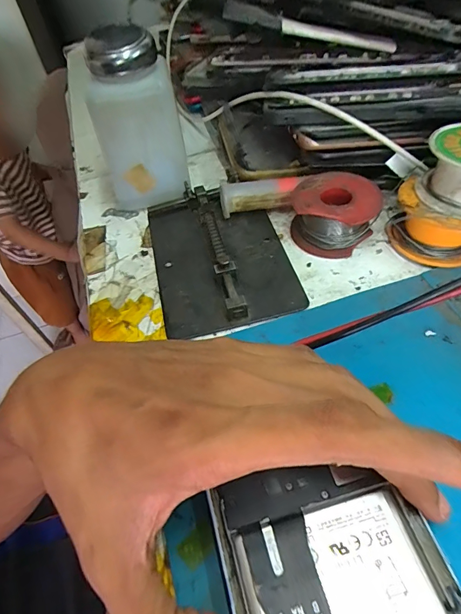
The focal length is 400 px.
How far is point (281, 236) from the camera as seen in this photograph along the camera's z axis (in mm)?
255

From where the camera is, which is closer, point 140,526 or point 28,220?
point 140,526

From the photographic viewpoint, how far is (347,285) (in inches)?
8.88

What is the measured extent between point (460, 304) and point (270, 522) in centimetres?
14.7

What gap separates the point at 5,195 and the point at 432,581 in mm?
1008

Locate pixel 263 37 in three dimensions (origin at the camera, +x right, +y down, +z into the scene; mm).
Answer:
(27, -226, 333)

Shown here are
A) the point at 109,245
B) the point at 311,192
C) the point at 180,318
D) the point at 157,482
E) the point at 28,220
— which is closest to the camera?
the point at 157,482

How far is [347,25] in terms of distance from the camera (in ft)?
0.825

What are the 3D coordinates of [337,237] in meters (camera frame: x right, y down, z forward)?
(0.066, -0.043, 0.244)

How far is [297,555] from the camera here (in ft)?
0.449

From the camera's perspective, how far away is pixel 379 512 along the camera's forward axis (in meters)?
0.143

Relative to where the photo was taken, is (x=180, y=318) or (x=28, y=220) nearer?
(x=180, y=318)

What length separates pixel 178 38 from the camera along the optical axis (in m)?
0.459

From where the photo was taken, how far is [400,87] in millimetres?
251

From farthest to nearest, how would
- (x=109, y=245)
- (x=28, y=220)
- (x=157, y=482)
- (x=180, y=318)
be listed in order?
1. (x=28, y=220)
2. (x=109, y=245)
3. (x=180, y=318)
4. (x=157, y=482)

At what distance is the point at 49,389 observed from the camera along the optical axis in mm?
149

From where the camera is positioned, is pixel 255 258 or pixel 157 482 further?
pixel 255 258

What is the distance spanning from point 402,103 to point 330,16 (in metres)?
0.072

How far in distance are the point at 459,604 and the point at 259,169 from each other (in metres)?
0.243

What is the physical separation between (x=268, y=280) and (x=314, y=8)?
0.576 ft

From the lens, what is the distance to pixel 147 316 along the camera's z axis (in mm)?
222

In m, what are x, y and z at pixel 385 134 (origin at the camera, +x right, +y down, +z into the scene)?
(0.100, -0.111, 0.256)

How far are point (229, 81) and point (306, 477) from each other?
0.309 metres
